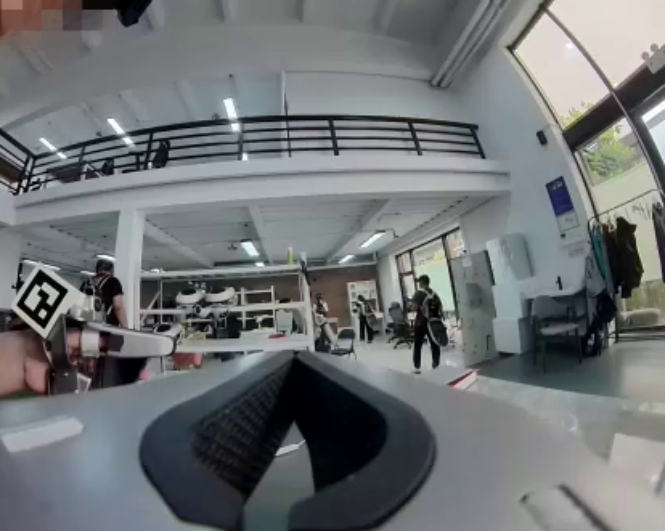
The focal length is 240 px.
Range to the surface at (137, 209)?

227.1 centimeters.

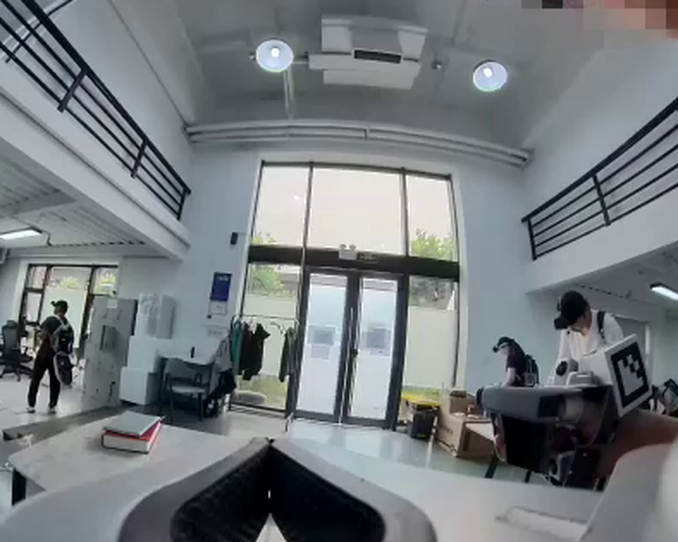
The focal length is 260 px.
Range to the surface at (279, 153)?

453.3 centimeters.

